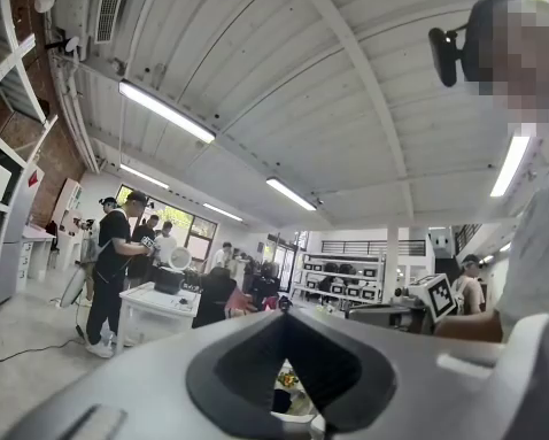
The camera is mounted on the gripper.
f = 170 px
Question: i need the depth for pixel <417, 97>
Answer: 1.14 m

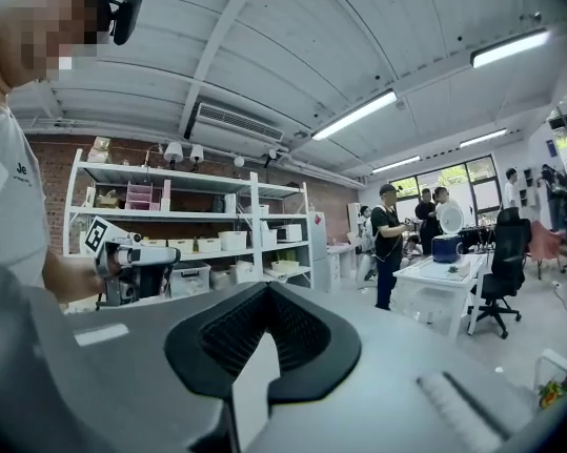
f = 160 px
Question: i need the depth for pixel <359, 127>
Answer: 2.43 m

